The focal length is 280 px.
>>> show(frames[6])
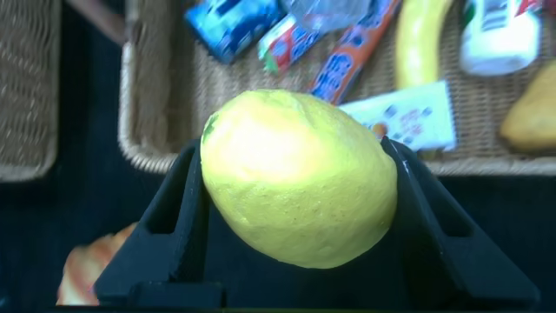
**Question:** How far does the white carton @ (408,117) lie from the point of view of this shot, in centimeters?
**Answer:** approx. 18.9 centimeters

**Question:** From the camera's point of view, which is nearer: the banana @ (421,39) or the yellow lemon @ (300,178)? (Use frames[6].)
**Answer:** the yellow lemon

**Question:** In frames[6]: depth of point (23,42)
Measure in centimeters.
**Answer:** approx. 21.9 centimeters

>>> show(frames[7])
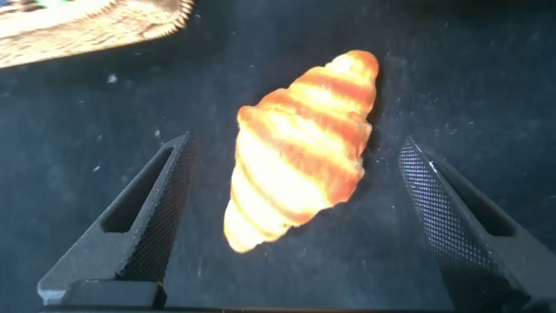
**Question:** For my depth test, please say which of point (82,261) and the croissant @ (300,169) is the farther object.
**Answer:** the croissant @ (300,169)

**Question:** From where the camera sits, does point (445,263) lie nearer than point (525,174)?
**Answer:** yes

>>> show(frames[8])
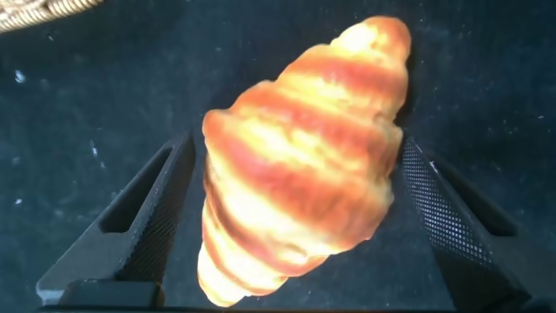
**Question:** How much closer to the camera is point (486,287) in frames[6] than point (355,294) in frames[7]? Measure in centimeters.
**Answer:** 14.8 centimeters

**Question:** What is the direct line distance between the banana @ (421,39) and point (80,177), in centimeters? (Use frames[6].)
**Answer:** approx. 31.1 centimeters

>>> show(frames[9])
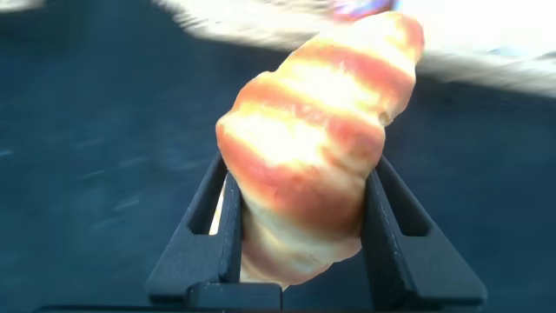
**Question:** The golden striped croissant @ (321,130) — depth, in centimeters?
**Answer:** approx. 8.6 centimeters

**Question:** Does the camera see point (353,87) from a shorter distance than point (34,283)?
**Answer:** yes

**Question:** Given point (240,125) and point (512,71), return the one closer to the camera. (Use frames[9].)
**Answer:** point (240,125)

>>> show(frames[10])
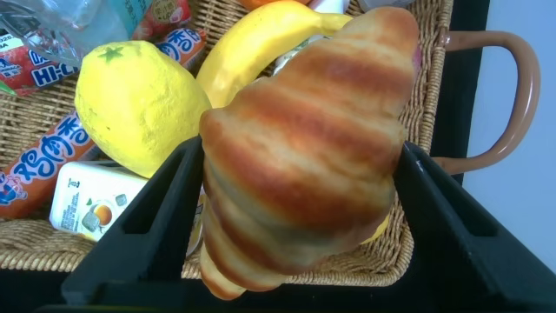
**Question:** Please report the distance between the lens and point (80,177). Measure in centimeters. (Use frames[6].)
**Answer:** approx. 25.1 centimeters

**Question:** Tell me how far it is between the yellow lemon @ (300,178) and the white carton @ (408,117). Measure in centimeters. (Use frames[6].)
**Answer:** approx. 13.8 centimeters

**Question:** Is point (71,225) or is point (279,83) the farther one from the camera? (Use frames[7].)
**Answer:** point (71,225)

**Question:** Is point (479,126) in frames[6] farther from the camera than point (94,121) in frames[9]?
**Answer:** yes

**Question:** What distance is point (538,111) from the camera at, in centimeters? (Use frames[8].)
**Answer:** approx. 11.8 centimeters

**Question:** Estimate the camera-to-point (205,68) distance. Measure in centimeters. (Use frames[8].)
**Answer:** approx. 13.5 centimeters

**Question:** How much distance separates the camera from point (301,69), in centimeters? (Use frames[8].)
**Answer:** approx. 10.4 centimeters

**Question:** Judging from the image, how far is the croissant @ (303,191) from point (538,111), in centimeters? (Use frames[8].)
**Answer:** approx. 10.8 centimeters

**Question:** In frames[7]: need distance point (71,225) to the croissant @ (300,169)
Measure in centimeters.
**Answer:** approx. 24.6 centimeters

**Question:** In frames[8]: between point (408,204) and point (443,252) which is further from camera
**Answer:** point (408,204)

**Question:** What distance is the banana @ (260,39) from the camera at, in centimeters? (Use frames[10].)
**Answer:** approx. 19.4 centimeters

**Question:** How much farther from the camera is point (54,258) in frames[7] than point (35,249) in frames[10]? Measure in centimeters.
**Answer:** 13.8 centimeters

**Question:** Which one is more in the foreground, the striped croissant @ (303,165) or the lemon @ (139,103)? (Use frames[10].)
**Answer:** the striped croissant

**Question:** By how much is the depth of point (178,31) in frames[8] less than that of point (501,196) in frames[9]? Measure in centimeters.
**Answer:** 12.2 centimeters

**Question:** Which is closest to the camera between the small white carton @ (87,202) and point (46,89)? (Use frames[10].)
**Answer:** the small white carton @ (87,202)

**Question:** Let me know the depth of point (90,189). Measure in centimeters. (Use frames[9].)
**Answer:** approx. 22.9 centimeters

